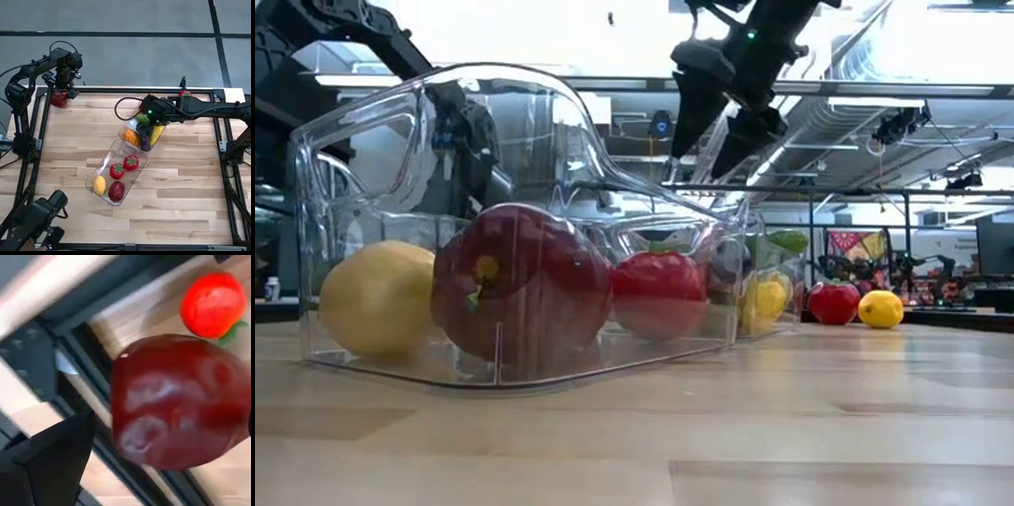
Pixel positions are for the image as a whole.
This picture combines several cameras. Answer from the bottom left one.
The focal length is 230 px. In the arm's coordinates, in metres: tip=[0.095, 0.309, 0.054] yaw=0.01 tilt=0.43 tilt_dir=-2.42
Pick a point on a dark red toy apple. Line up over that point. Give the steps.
Dark red toy apple: at (182, 412)
Where the gripper would land: (175, 421)
Offset right in the image: about 0.003 m
Offset up in the image: about 0.009 m
Image right, in the arm's axes = (cos(yaw), sin(yaw)) = (cos(0.01), sin(0.01)) = (1.000, 0.010)
Image up, in the arm's axes = (-sin(yaw), cos(yaw)) = (-0.010, 1.000)
Move = offset right * image right + offset up * image up = 0.003 * (1.000, 0.010) + 0.009 * (-0.010, 1.000) = (0.003, 0.009) m
Target = tip + move = (0.095, 0.309) + (0.003, 0.009) = (0.098, 0.318) m
Distance to move = sqrt(0.003^2 + 0.009^2) = 0.009 m
Lined up to begin with (within 0.02 m)? 0.009 < 0.02, so yes
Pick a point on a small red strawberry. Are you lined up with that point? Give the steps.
Small red strawberry: at (213, 303)
Where the gripper would land: (175, 421)
Offset right in the image: about 0.006 m
Offset up in the image: about 0.047 m
Image right, in the arm's axes = (cos(yaw), sin(yaw)) = (cos(0.01), sin(0.01)) = (1.000, 0.010)
Image up, in the arm's axes = (-sin(yaw), cos(yaw)) = (-0.010, 1.000)
Move = offset right * image right + offset up * image up = 0.006 * (1.000, 0.010) + 0.047 * (-0.010, 1.000) = (0.006, 0.047) m
Target = tip + move = (0.095, 0.309) + (0.006, 0.047) = (0.101, 0.356) m
Distance to move = sqrt(0.006^2 + 0.047^2) = 0.047 m
Lined up (within 0.02 m)? 0.047 >= 0.02, so no
